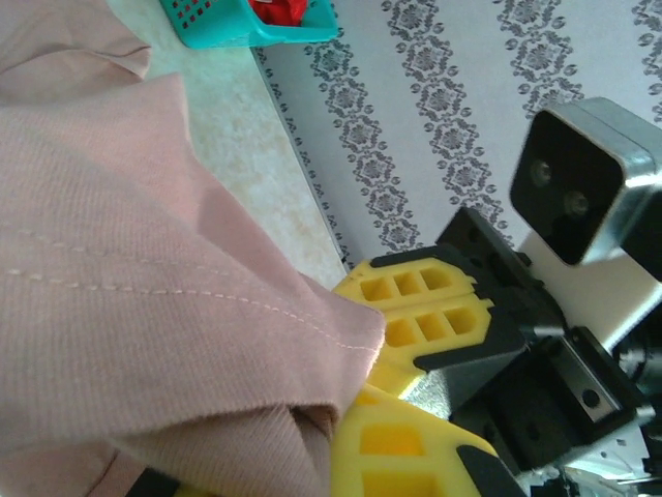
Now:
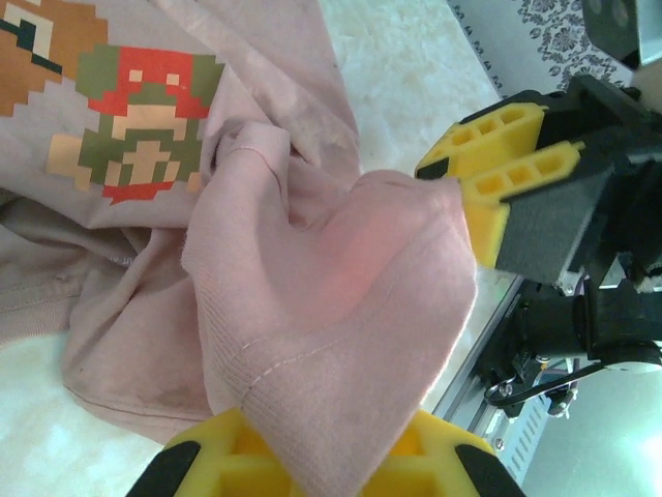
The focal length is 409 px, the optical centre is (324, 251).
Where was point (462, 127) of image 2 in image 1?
moved
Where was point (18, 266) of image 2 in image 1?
out of view
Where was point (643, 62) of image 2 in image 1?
moved
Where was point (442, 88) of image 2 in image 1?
[267, 198]
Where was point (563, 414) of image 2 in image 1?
out of view
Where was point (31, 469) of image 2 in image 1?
out of view
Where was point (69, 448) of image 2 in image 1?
out of view
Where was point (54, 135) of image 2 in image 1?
out of view
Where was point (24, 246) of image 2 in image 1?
out of view
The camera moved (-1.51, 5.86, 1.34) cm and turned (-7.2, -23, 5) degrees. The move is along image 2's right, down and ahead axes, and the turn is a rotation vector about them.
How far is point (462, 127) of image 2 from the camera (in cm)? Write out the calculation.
In image 1: it moved, so can't triangulate
Depth by eye ~ 20.1 cm
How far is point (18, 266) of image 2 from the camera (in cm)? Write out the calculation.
In image 1: out of view, so can't triangulate
Depth by eye ~ 19.4 cm
